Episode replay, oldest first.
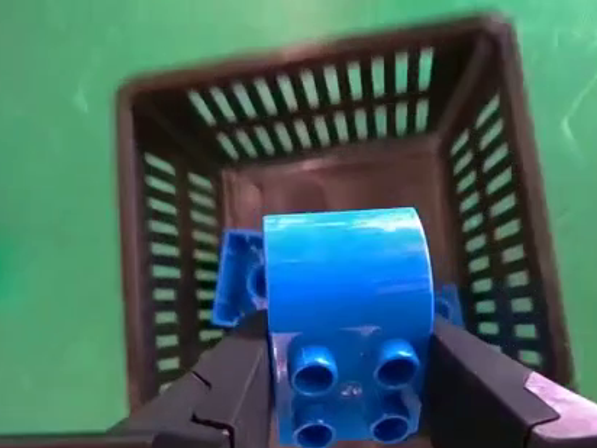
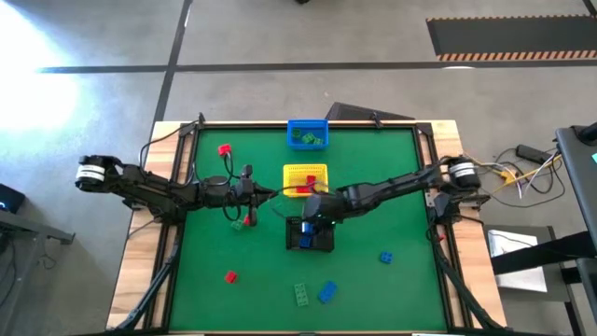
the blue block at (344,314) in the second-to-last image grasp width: 3.0cm
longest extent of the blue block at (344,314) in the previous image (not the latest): 4.6cm
